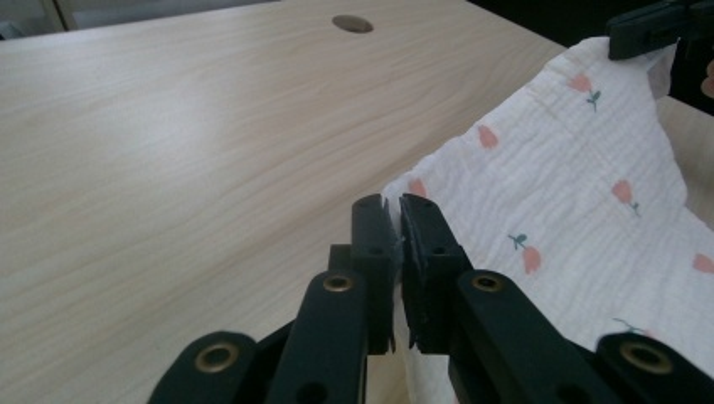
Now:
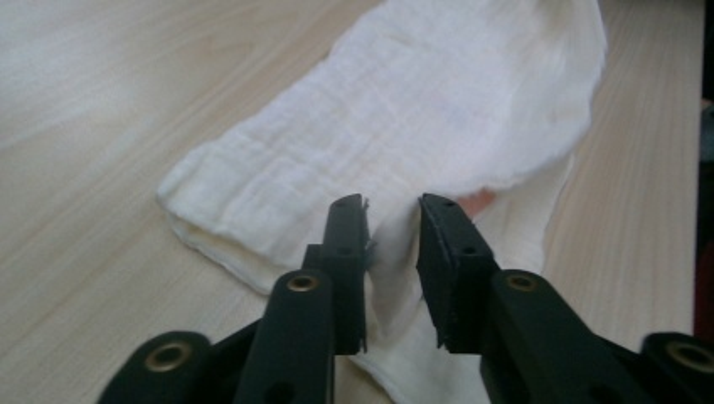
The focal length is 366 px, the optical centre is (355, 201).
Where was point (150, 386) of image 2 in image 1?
on the gripper
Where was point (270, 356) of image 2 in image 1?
on the gripper
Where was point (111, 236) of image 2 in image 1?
out of view
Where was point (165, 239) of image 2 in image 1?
out of view
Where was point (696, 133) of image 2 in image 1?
out of view
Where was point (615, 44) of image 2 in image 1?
out of view
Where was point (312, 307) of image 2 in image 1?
on the gripper
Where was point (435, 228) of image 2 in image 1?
on the gripper
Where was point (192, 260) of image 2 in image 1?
out of view
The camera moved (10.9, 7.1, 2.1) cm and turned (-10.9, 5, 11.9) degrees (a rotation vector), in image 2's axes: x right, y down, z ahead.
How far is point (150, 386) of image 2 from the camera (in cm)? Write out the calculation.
In image 1: it moves with the camera, so can't triangulate
Estimated depth ≈ 5.2 cm
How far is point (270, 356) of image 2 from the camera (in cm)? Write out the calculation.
In image 1: it moves with the camera, so can't triangulate
Estimated depth ≈ 5.4 cm
